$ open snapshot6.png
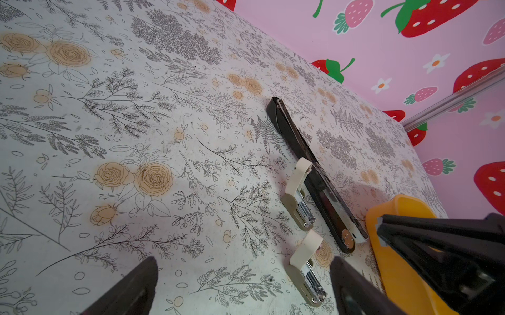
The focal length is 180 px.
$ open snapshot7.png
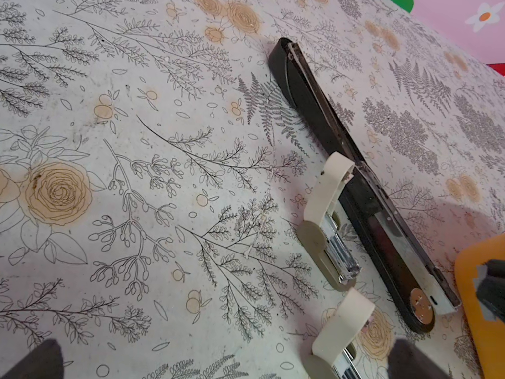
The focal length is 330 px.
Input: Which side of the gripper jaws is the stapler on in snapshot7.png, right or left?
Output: Right.
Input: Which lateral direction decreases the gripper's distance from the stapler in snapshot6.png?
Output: Right.
